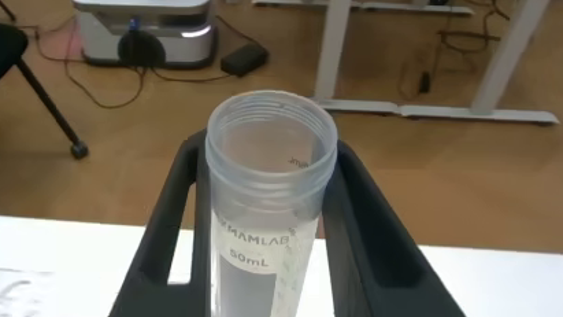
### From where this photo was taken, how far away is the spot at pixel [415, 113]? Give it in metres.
1.74 m

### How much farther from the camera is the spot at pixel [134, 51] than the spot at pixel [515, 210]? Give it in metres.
0.36 m

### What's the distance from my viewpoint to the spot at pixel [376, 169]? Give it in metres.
1.53 m

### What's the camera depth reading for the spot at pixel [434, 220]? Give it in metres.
1.39 m

